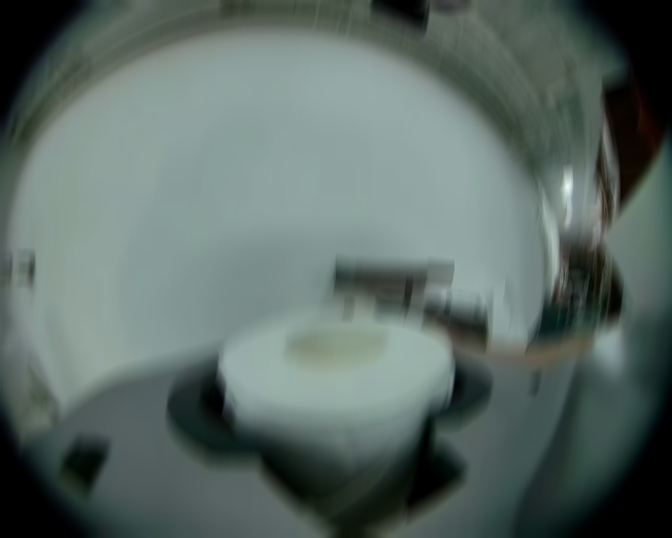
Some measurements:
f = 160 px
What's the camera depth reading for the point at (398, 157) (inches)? about 16.7 inches
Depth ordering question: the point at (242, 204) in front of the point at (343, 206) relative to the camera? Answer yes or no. yes
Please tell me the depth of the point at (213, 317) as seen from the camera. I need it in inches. about 11.3 inches
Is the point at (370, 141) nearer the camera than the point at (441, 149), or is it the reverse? the point at (370, 141)
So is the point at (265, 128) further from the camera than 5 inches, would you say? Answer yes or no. yes
